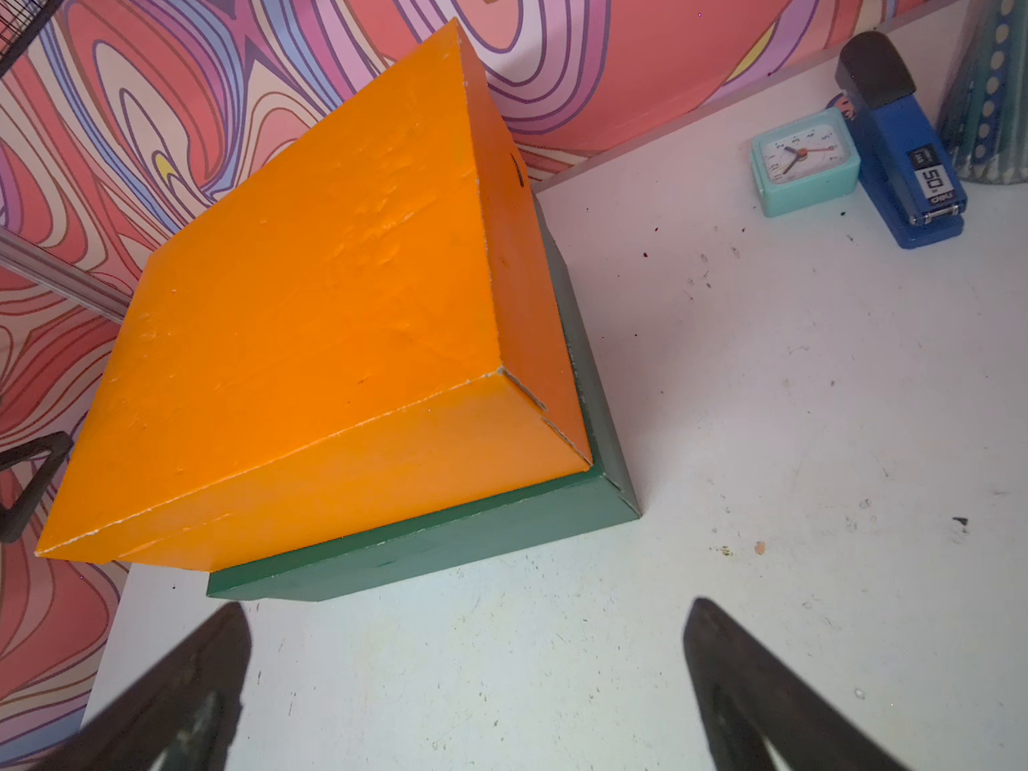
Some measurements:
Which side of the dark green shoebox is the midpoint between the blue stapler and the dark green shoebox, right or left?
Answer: right
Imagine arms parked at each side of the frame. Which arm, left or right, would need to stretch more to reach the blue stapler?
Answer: left
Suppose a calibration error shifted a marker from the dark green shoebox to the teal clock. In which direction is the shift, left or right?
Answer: right
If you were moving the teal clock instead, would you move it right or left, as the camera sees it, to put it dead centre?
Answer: left
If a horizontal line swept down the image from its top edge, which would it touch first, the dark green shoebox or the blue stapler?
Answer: the blue stapler
